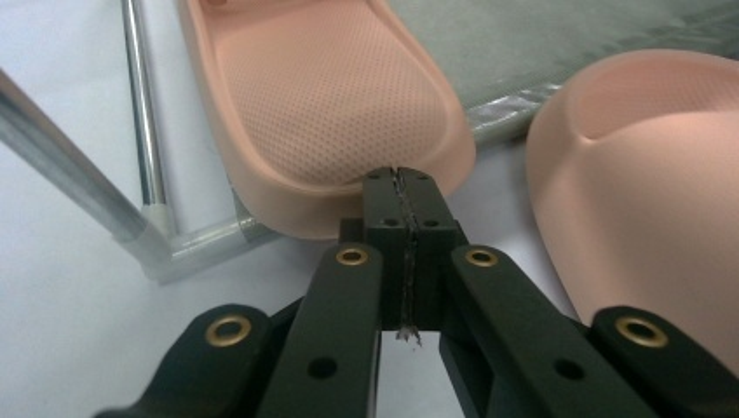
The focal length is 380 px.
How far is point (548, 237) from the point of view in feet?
0.424

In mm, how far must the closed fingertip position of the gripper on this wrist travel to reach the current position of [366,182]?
8

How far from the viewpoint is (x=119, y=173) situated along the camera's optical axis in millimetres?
164

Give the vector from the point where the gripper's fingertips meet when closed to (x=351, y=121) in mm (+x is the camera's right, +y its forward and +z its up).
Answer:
(-10, 9, 23)

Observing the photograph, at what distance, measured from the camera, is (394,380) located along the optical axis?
0.380 ft

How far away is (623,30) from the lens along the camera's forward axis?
0.670 feet

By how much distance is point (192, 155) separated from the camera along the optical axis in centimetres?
16.8

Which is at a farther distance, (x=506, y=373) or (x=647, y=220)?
(x=647, y=220)

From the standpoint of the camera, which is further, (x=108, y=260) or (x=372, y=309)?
(x=108, y=260)

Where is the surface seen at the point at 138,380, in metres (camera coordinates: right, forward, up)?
(-0.073, 0.118, -0.054)

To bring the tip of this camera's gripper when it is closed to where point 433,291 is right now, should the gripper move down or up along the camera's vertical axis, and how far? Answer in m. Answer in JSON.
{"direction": "down", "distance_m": 0.023}

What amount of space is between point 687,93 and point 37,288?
0.244 m

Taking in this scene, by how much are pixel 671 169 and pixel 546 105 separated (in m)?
0.059

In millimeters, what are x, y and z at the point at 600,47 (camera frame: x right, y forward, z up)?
(121, 197, 85)

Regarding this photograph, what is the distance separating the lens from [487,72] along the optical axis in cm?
19.1

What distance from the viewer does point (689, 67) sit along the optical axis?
0.431 ft

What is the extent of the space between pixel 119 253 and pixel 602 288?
166 millimetres

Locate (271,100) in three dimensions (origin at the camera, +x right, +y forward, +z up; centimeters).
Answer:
(-3.4, 13.1, 3.8)

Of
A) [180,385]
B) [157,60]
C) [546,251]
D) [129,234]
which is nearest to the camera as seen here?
[180,385]

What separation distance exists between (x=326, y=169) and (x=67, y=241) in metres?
0.114

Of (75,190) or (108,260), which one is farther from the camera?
(108,260)

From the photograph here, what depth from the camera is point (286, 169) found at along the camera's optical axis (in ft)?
0.363

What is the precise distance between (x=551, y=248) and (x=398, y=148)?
0.063m

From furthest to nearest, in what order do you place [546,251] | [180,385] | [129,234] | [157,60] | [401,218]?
[157,60] → [546,251] → [129,234] → [401,218] → [180,385]

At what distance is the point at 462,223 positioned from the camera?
0.145 meters

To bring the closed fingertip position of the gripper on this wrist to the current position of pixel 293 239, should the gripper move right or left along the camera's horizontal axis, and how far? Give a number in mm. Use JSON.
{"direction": "left", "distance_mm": 34}

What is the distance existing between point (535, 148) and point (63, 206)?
0.190 metres
